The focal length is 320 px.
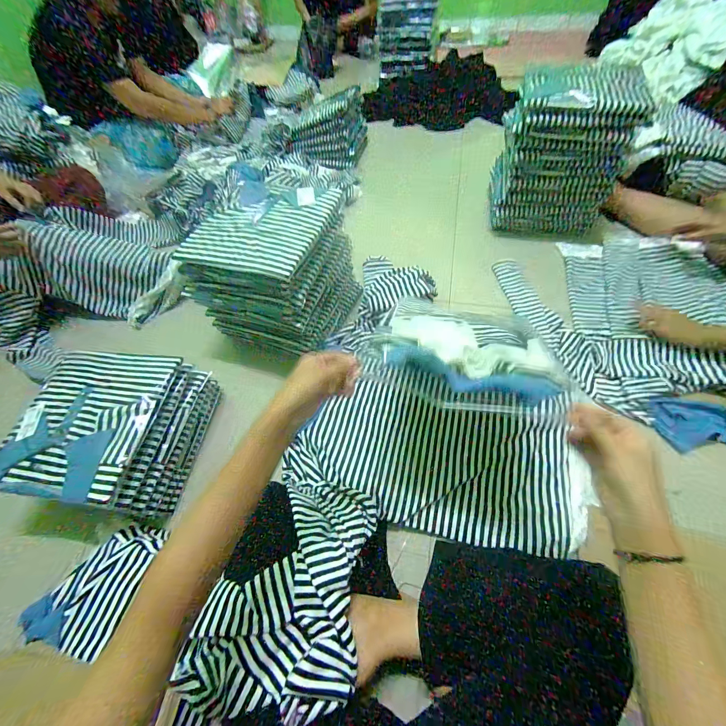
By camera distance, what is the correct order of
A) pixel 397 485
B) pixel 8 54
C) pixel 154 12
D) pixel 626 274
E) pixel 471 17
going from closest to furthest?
pixel 397 485 → pixel 626 274 → pixel 8 54 → pixel 154 12 → pixel 471 17

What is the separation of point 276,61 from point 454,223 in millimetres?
1977

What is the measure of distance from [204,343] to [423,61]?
5.190 ft

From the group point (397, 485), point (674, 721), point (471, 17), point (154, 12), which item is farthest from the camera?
point (471, 17)

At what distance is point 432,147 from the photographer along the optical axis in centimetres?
128.7

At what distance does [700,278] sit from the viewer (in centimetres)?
78.4

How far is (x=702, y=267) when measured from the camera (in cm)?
79.4

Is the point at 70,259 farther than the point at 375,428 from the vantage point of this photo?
Yes

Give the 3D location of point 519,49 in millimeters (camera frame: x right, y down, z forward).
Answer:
(740, -1478, 1503)

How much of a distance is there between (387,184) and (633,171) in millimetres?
739

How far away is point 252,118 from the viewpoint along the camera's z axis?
4.634ft

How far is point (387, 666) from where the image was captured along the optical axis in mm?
405

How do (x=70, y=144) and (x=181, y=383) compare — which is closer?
(x=181, y=383)

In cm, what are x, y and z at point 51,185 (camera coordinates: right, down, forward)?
(-91.3, -51.9, 93.2)

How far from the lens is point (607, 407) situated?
2.129 feet

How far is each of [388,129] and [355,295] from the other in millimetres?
944

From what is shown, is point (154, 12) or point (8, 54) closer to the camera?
point (8, 54)

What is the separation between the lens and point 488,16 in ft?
5.567

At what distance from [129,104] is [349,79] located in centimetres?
120.7

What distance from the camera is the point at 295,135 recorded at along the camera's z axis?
3.878ft

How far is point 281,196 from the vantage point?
685 mm

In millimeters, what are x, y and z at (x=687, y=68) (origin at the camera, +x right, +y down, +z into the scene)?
(1052, -956, 1033)

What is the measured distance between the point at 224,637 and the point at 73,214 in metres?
1.202
